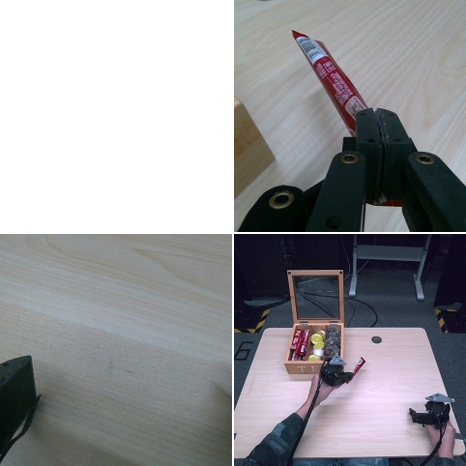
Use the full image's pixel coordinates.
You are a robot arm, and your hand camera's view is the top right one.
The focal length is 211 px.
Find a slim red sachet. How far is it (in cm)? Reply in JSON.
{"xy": [333, 82], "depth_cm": 14.8}
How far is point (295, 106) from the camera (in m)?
0.192
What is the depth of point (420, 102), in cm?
20.8
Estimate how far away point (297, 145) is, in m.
0.171
